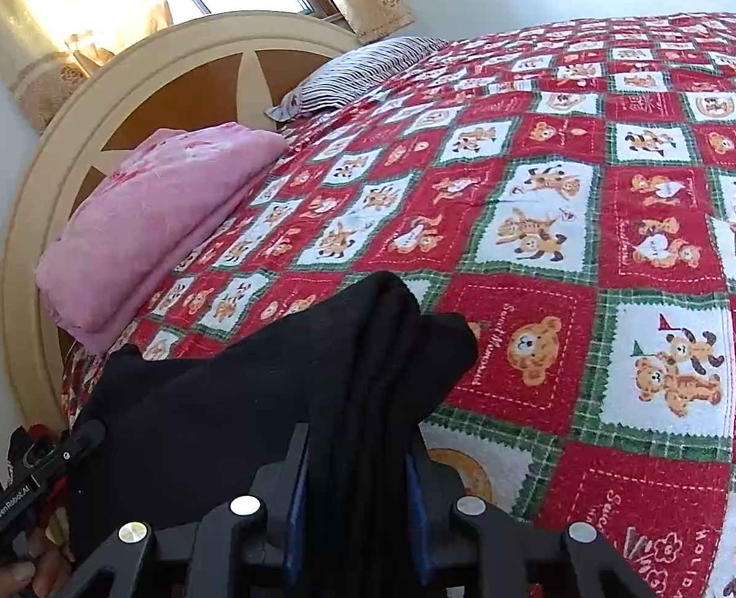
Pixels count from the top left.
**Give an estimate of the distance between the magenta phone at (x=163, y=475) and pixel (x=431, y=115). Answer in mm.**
Magenta phone not found

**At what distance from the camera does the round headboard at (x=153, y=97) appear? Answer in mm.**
About 852 millimeters

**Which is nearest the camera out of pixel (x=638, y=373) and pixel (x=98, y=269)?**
Pixel (x=638, y=373)

